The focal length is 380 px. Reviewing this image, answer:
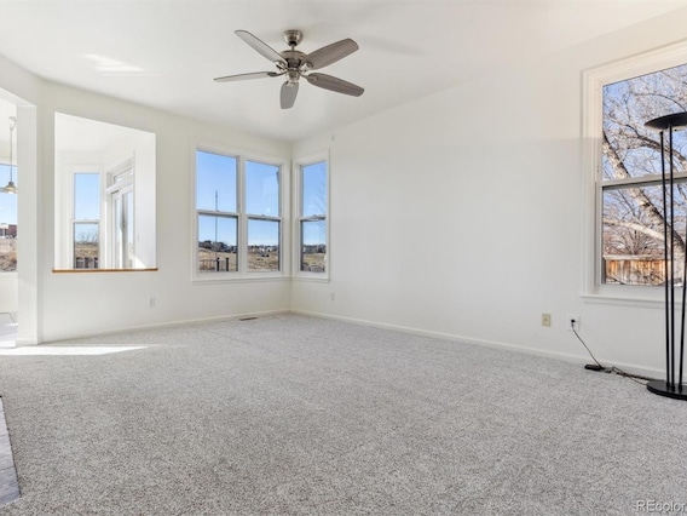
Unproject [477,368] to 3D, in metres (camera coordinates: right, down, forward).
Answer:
(1.08, 0.89, 3.13)

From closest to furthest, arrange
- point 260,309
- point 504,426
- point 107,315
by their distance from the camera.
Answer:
point 504,426, point 107,315, point 260,309

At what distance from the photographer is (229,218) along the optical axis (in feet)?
18.0

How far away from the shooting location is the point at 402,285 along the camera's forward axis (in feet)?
15.1

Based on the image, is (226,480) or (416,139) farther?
(416,139)

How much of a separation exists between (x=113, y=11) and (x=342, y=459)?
330cm

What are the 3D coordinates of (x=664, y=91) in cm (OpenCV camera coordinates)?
(243, -126, 300)

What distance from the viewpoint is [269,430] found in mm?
1963

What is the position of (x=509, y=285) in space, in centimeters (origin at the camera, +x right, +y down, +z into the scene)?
(159, 26, 373)

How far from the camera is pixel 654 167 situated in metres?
3.06

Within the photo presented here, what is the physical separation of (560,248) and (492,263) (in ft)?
2.03

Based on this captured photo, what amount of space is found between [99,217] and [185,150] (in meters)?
2.71

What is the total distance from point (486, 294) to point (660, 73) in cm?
221

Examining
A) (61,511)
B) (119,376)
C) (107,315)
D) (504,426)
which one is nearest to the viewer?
(61,511)

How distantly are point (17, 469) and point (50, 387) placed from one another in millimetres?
1183

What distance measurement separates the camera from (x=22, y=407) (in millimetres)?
2199

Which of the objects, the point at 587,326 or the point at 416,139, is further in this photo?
the point at 416,139

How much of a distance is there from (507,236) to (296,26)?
2631mm

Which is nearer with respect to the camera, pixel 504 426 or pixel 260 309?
pixel 504 426

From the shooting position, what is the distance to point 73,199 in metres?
6.46

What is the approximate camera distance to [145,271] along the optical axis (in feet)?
15.0

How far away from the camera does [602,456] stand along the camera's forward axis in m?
1.79

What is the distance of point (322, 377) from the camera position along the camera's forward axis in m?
2.85
